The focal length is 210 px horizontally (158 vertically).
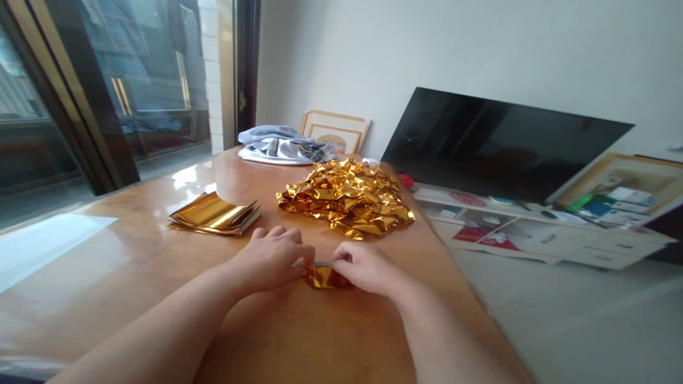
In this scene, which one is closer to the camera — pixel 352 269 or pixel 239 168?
pixel 352 269

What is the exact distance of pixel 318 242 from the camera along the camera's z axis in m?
0.461

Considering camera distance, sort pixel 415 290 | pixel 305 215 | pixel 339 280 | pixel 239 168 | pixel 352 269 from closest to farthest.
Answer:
pixel 415 290, pixel 352 269, pixel 339 280, pixel 305 215, pixel 239 168

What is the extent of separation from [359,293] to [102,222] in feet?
1.704

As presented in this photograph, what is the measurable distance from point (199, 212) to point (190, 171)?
3.943 meters

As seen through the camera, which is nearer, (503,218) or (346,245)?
(346,245)

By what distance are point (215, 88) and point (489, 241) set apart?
247.5 cm

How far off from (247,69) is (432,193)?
60.31 inches

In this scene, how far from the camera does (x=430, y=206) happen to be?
1711 millimetres

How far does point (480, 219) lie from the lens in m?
1.831

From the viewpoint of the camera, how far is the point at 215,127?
1.364 m

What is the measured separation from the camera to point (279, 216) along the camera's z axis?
55.0 centimetres

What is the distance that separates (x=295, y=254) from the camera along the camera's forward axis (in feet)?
0.940

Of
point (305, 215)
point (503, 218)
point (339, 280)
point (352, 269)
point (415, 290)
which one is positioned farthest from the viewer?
point (503, 218)

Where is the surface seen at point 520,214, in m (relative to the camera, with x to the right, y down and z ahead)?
(1.245, 0.215, 1.613)

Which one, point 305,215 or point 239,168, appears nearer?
point 305,215

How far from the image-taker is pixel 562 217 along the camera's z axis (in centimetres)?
171.9

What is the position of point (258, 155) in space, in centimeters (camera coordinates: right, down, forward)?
(-36.1, -20.7, 86.6)

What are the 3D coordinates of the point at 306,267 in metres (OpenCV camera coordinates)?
(-0.059, 0.168, 0.342)

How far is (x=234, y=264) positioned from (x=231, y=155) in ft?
4.845

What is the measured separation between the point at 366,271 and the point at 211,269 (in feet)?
0.643

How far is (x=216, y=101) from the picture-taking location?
1251 millimetres

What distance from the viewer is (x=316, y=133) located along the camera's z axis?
5.112ft
